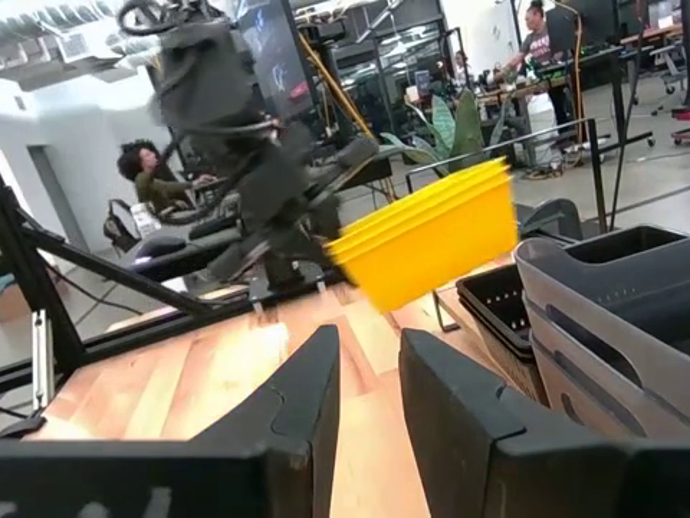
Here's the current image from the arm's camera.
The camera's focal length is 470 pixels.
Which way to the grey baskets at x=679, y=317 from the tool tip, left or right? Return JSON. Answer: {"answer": "right"}
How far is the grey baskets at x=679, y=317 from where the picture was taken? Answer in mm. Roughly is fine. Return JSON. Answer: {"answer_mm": 248}
